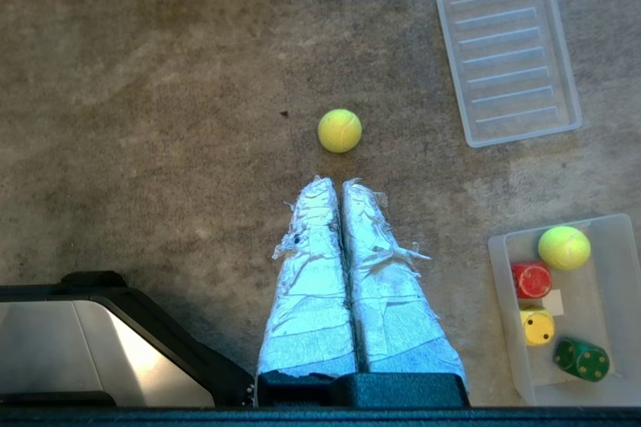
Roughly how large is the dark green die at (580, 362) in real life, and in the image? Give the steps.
True size: about 5.5 cm
Edge pixels: (575, 376), (588, 342)
Size in the image = sqrt((588 - 575)^2 + (376 - 342)^2) = 36 px
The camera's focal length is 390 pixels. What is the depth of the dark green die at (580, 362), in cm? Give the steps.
Depth = focal length * true size / size in the image = 390 * 5.5 / 36 = 59.6 cm
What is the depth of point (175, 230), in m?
0.642
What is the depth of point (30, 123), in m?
0.655
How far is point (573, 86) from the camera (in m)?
0.618
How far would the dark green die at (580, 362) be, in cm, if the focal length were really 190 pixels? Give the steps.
Depth = focal length * true size / size in the image = 190 * 5.5 / 36 = 29.0 cm
